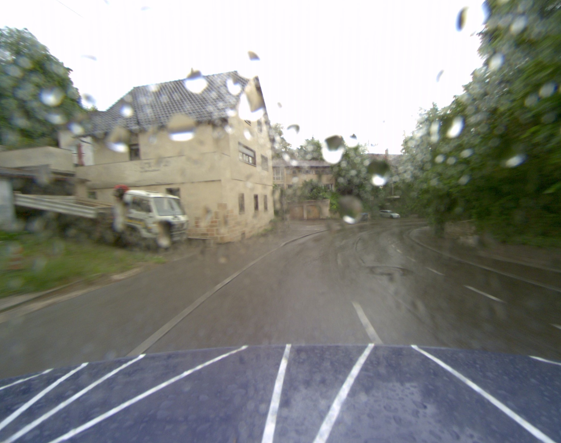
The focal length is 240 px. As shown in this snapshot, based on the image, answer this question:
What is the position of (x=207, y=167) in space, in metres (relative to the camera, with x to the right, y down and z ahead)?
(-3.60, -2.70, 12.42)

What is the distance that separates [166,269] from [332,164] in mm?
40046

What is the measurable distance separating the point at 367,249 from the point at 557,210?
6.45m

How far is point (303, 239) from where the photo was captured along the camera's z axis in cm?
1668

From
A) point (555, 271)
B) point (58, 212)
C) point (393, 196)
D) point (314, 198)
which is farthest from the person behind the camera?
point (393, 196)

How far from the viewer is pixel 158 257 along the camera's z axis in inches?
364

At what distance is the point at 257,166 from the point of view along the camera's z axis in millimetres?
17676

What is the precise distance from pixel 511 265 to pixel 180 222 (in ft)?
38.7

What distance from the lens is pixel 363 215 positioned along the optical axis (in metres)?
35.9

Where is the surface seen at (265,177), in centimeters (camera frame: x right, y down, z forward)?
(-114, -354, 1955)

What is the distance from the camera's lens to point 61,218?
10.5m

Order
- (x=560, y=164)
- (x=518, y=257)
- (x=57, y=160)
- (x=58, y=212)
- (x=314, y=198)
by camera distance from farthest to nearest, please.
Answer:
(x=314, y=198), (x=57, y=160), (x=58, y=212), (x=518, y=257), (x=560, y=164)

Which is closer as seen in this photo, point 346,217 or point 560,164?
point 560,164

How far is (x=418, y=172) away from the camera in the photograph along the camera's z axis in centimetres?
1617

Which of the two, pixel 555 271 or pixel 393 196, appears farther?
pixel 393 196

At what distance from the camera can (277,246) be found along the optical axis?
1293cm

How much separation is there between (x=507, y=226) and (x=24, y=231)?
60.4ft

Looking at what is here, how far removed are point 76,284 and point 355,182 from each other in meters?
44.3

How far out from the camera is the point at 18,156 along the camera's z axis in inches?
551

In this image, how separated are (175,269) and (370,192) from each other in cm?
3859

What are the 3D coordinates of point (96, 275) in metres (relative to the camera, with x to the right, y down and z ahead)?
(-4.55, 1.35, 6.26)

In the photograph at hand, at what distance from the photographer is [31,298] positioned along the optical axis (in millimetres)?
4914
